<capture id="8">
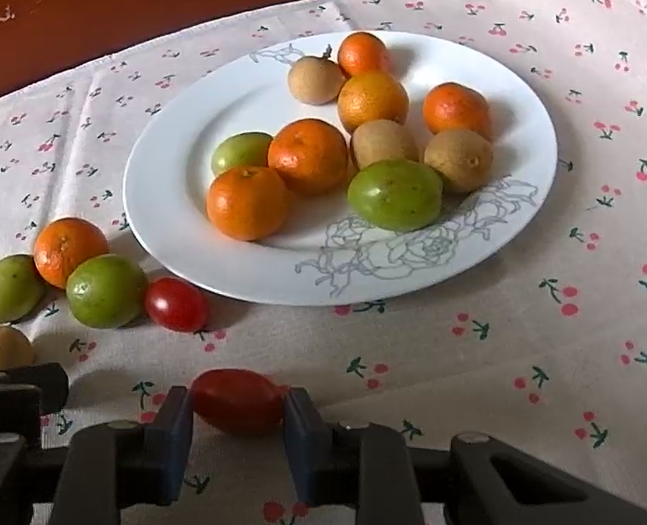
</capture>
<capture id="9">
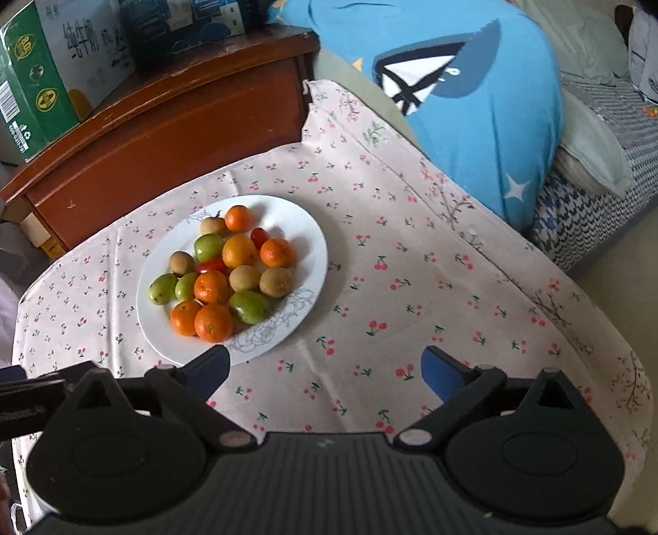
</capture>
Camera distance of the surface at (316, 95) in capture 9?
345 millimetres

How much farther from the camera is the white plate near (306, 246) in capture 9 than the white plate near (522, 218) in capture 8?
95 millimetres

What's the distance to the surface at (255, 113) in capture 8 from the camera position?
285 millimetres

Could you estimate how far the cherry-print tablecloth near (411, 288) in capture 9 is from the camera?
258 millimetres

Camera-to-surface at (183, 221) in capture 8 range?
226 millimetres

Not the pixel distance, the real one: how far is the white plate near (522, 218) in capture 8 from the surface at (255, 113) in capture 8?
156 millimetres

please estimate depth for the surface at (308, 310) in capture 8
198 millimetres

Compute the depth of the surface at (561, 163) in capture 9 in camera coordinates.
201 millimetres

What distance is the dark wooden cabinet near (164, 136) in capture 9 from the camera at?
328 millimetres

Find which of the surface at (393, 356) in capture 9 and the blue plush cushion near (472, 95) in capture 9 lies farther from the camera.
The surface at (393, 356) in capture 9

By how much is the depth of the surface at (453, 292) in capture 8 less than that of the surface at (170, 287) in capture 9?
74 millimetres

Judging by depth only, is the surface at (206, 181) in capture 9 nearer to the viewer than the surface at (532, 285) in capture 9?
No

